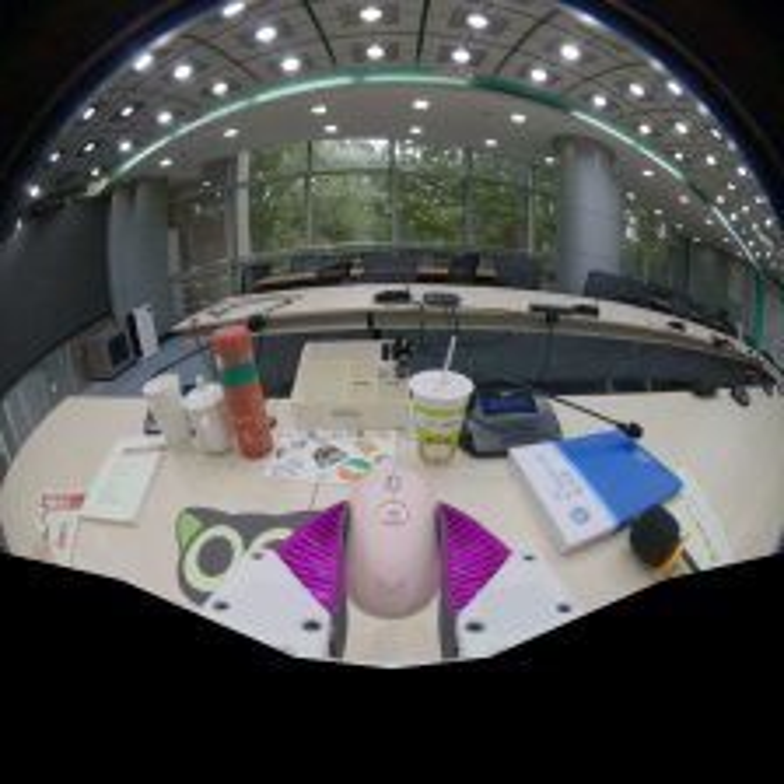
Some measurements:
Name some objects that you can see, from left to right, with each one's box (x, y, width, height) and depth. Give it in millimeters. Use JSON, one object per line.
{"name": "white cup", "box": [144, 374, 45, 78], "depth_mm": 428}
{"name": "white cup", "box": [186, 374, 48, 81], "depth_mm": 441}
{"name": "red thermos bottle", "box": [210, 326, 63, 132], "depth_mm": 423}
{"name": "colorful sticker sheet", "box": [266, 427, 130, 56], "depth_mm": 493}
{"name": "beige storage box", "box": [290, 340, 120, 90], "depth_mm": 582}
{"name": "white cup", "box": [410, 371, 62, 95], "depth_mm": 405}
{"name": "blue and white book", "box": [508, 430, 174, 123], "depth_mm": 362}
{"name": "black conference microphone", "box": [525, 385, 119, 56], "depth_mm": 428}

